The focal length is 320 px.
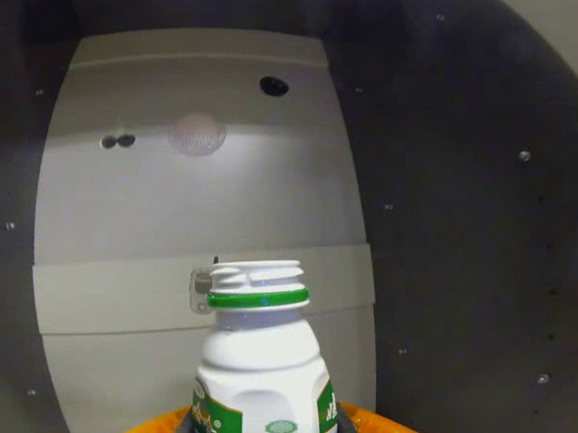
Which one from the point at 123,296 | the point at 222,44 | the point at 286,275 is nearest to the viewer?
the point at 286,275

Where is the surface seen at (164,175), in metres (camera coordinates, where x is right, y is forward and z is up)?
(-0.123, 0.295, 0.049)

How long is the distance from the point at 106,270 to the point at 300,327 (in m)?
0.227

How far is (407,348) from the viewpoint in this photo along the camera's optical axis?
28.3 centimetres

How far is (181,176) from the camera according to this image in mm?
300

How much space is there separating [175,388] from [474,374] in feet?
0.902

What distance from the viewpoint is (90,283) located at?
24.3 cm

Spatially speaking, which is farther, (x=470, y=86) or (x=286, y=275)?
(x=470, y=86)

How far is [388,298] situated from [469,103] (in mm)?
240

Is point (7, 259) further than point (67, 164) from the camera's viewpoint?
No

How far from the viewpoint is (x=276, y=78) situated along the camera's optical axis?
36.9 cm

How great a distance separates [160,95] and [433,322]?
394 millimetres

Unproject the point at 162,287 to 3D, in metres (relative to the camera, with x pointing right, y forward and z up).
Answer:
(-0.116, 0.264, -0.072)

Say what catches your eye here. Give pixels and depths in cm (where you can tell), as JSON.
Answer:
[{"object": "green neck ring", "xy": [260, 300]}, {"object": "grey cabinet", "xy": [206, 216], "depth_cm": 29.9}]

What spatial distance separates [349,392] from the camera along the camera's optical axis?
31.0cm

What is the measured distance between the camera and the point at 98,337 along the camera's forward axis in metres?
0.233

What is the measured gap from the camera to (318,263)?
0.321m

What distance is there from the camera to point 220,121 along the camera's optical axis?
0.330 metres
